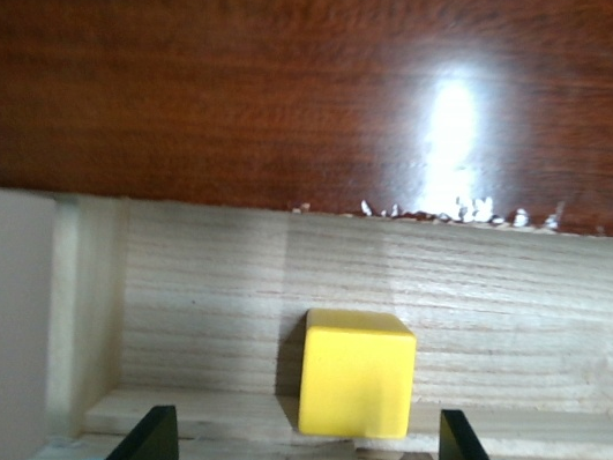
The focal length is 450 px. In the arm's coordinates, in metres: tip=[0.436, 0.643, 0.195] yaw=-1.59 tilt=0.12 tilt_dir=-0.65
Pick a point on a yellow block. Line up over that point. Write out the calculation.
Yellow block: at (358, 375)
Where the gripper would land: (311, 389)
Gap right in the picture ≈ 0.021 m
Gap up in the picture ≈ 0.006 m
Picture right, in the arm's axes = (cos(yaw), sin(yaw)) = (cos(-1.59), sin(-1.59)) = (-0.019, -1.000)
Picture up, in the arm's axes = (-sin(yaw), cos(yaw)) = (1.000, -0.019)
Move = gap right · picture right + gap up · picture up = 0.021 · (-0.019, -1.000) + 0.006 · (1.000, -0.019) = (0.006, -0.021) m
Target = tip + move = (0.436, 0.643) + (0.006, -0.021) = (0.442, 0.622) m
Distance to move = √(0.006² + (-0.021)²) = 0.022 m
Already lined up (within 0.02 m)? 0.022 ≥ 0.02, so no
